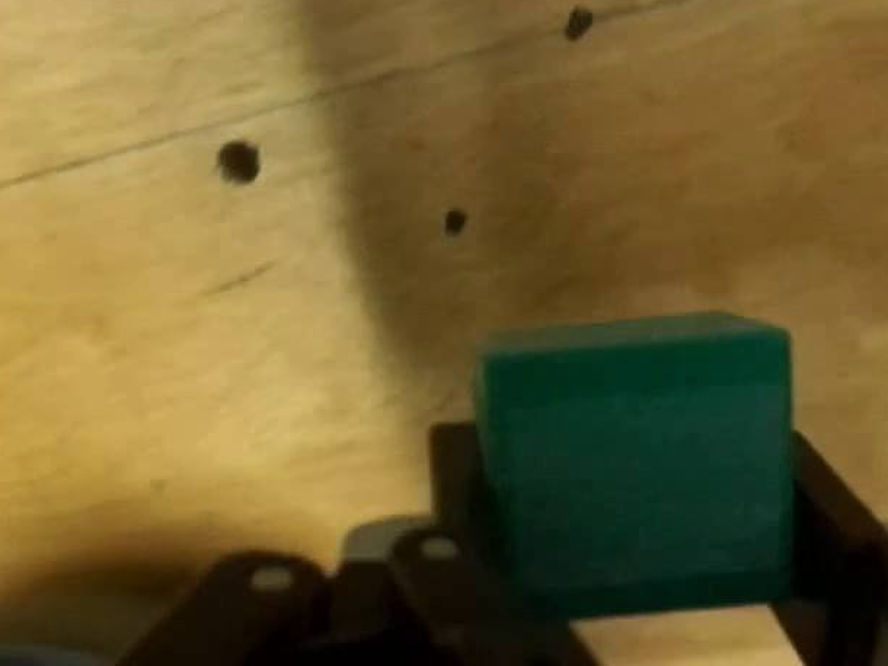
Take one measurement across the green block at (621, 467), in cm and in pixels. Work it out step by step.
Real span ~ 4.2 cm
Edges: (487, 479), (794, 453)
Apparent span = sqrt((794 - 487)**2 + (479 - 453)**2) = 308 px
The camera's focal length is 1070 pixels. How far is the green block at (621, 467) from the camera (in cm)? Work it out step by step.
Depth = focal length * real span / apparent span = 1070 * 4.2 / 308 = 14.6 cm
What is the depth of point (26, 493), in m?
0.283
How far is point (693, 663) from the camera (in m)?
0.269
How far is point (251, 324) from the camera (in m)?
0.258
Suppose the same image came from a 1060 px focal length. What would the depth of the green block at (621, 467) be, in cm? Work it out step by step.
Depth = focal length * real span / apparent span = 1060 * 4.2 / 308 = 14.5 cm
